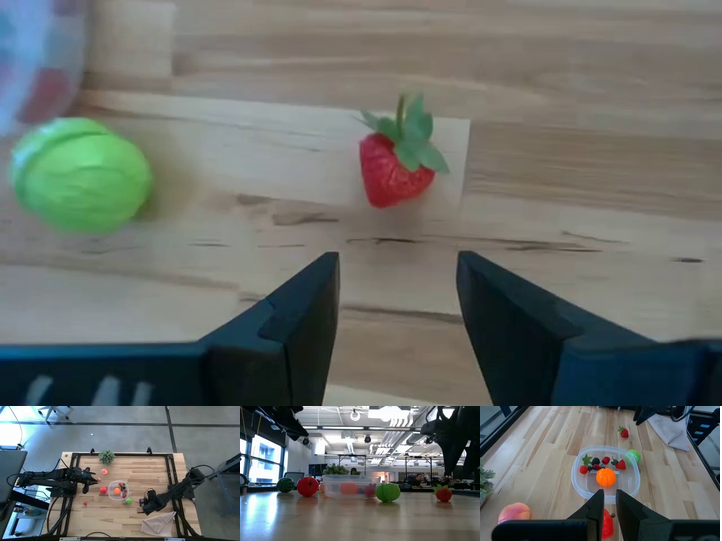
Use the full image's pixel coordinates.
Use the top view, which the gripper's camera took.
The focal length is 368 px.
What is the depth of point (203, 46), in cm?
17.6
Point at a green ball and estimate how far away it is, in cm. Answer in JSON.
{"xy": [83, 174], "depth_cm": 14.7}
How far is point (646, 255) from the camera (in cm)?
16.1
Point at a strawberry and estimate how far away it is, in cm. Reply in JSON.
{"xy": [395, 169], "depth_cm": 14.1}
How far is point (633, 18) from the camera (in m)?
0.156
